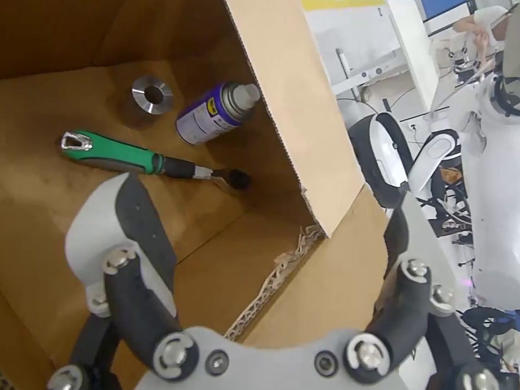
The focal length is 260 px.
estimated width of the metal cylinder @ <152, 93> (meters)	0.035
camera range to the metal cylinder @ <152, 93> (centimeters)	24.3
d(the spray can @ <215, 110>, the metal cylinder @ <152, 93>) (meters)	0.062
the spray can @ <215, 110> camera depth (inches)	9.7
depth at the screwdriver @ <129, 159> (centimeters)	24.1
